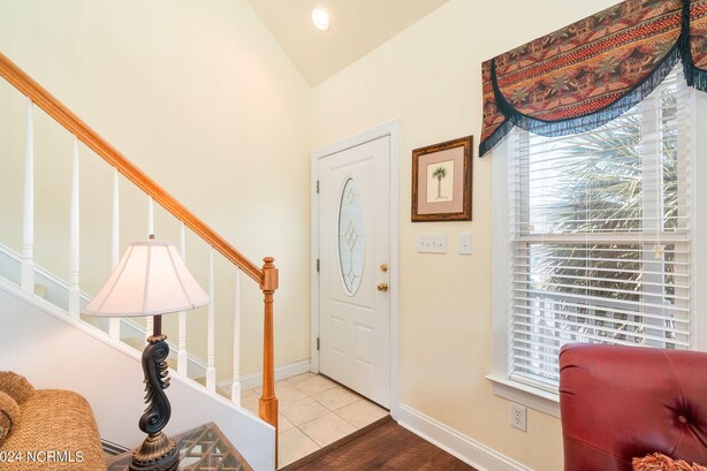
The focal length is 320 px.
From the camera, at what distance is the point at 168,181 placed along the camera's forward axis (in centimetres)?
230

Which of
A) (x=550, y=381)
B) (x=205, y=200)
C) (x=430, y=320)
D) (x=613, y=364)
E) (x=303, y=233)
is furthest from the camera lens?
(x=303, y=233)

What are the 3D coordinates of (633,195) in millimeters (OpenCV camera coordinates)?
(1170, -169, 1356)

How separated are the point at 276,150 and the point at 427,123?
140cm

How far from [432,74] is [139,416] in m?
2.36

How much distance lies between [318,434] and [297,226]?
5.53ft

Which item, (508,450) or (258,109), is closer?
(508,450)

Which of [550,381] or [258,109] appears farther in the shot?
[258,109]

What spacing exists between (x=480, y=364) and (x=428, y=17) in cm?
215

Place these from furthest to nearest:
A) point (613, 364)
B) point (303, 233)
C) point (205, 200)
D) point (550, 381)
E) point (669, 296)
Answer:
point (303, 233) → point (205, 200) → point (550, 381) → point (669, 296) → point (613, 364)

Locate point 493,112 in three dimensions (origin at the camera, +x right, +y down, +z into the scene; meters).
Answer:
(0.74, -0.65, 1.70)

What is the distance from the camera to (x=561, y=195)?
1561 millimetres

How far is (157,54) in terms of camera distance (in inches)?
88.8

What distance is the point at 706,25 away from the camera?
3.71 feet

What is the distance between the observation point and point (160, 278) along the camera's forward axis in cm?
106

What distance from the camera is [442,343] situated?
1976mm

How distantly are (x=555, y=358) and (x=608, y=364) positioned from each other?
633 mm

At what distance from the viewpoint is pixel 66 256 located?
197cm

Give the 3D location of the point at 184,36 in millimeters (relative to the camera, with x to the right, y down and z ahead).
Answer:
(-1271, -1498, 2367)

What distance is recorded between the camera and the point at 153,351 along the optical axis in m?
1.09

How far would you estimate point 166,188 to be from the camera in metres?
2.30

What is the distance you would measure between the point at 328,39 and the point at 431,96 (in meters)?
1.11

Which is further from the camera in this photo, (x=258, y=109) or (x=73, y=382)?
(x=258, y=109)
